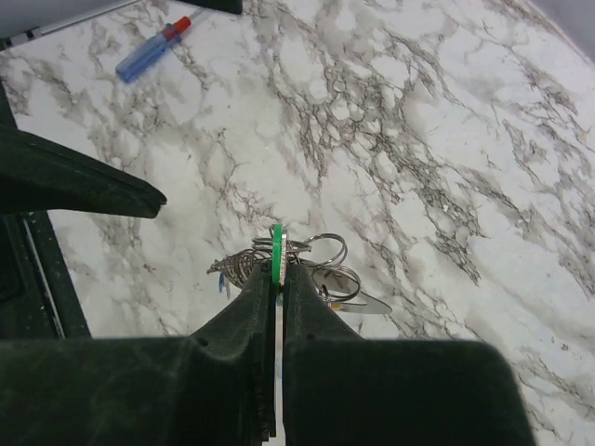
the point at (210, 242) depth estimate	39.7 centimetres
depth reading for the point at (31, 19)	50.9 centimetres
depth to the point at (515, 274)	39.4 centimetres
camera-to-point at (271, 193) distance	41.7 centimetres
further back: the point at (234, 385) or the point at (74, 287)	The point at (74, 287)
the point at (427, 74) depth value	48.0 centimetres
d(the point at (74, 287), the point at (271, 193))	23.0 centimetres
